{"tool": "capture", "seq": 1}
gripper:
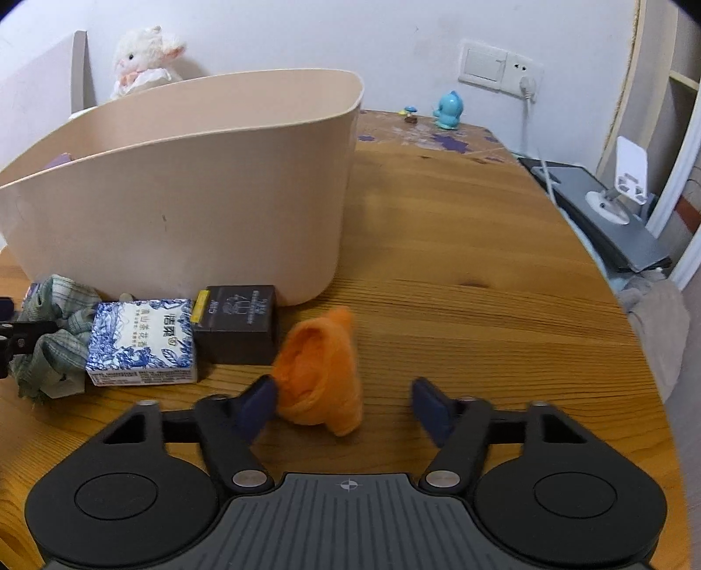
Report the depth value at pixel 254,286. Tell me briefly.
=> 17.2 cm, roughly.
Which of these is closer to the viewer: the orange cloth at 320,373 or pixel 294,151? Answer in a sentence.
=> I'd say pixel 294,151.
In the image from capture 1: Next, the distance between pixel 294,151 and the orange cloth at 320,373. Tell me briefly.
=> Somewhere around 9.6 cm.
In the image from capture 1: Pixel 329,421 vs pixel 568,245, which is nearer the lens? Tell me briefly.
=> Should be pixel 329,421.
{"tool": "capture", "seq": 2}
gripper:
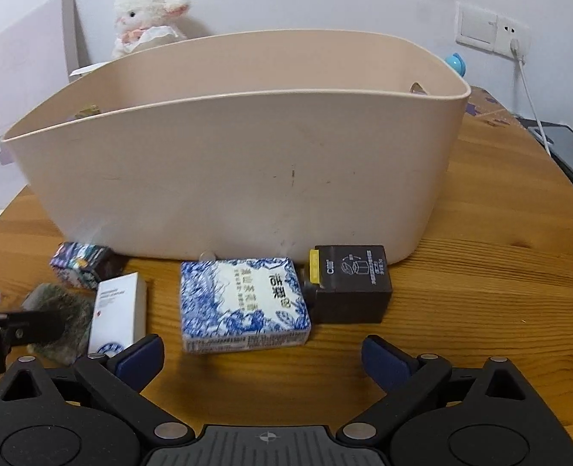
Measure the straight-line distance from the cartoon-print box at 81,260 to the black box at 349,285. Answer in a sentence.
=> I'd say 17.6 cm.
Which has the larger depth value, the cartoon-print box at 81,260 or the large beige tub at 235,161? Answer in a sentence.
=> I think the cartoon-print box.
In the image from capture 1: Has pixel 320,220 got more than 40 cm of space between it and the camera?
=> no
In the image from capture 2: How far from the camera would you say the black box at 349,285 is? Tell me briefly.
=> Depth: 15.6 cm.
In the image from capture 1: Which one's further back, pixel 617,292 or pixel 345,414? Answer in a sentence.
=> Pixel 617,292 is further.
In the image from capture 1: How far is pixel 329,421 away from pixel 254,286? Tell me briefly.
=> approx 8.2 cm
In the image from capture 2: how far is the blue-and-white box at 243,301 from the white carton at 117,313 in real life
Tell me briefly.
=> About 8.0 cm.
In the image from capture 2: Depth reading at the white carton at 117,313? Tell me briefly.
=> Roughly 16.6 cm from the viewpoint.
